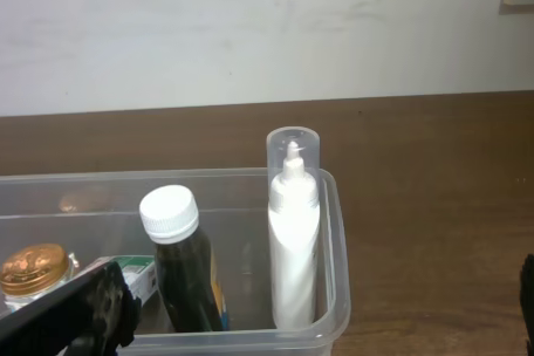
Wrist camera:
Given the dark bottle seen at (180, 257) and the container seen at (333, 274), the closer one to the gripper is the container.
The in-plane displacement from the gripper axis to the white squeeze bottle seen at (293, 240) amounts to 1 cm left and 6 cm down.
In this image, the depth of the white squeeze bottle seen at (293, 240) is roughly 21 cm.
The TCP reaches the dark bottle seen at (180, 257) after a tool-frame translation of 7 cm left, 7 cm down and 9 cm forward.
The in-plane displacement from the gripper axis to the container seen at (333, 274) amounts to 1 cm right and 7 cm down.
